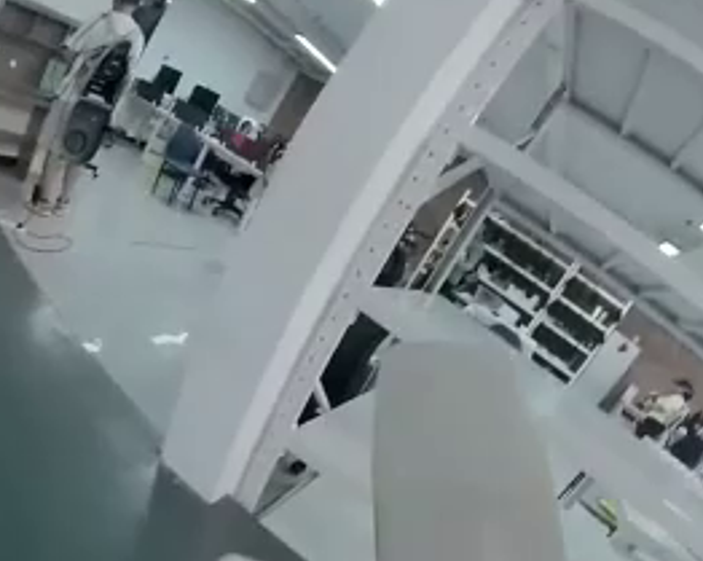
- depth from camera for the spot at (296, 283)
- Relative to the camera, the spot at (296, 283) sits at a depth of 0.897 m.
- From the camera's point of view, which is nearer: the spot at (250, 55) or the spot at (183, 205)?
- Of the two, the spot at (250, 55) and the spot at (183, 205), the one nearest the camera is the spot at (183, 205).
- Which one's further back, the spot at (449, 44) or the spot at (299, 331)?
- Seen from the camera, of the spot at (449, 44) and the spot at (299, 331) the further one is the spot at (299, 331).
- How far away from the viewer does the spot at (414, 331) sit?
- The camera sees the spot at (414, 331) at a depth of 0.891 m.
